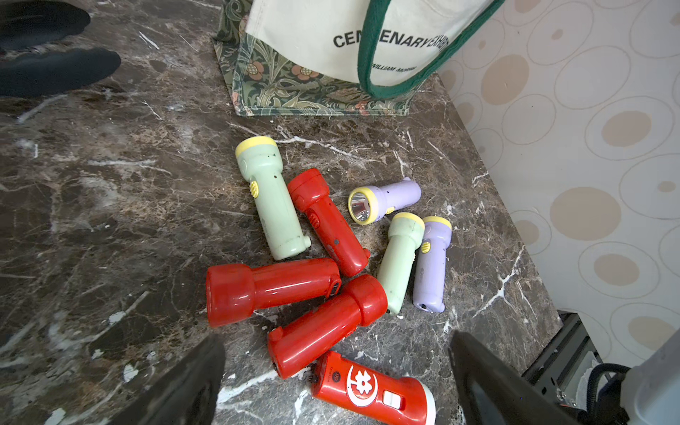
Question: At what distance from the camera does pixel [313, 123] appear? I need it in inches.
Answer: It's roughly 13.9 inches from the lens.

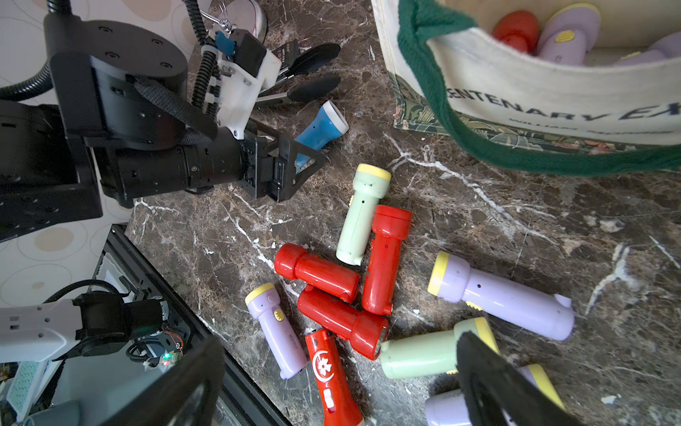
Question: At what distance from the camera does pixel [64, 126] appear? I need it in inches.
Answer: It's roughly 5.6 inches from the lens.

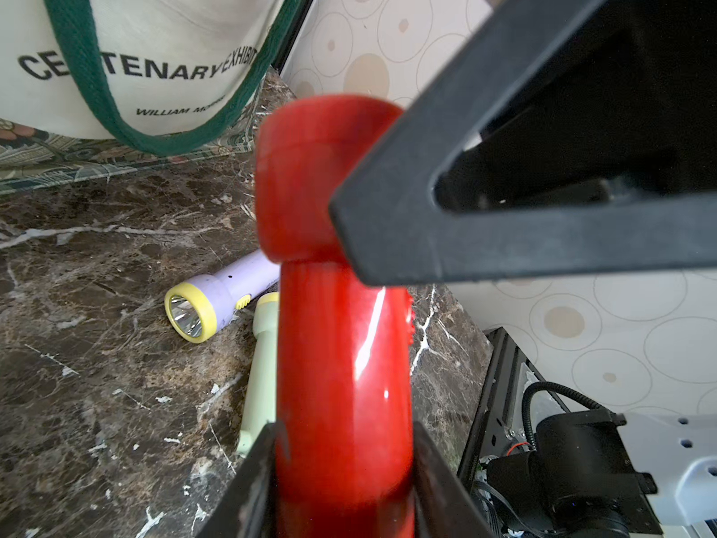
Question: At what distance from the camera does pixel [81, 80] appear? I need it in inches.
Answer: It's roughly 5.7 inches from the lens.

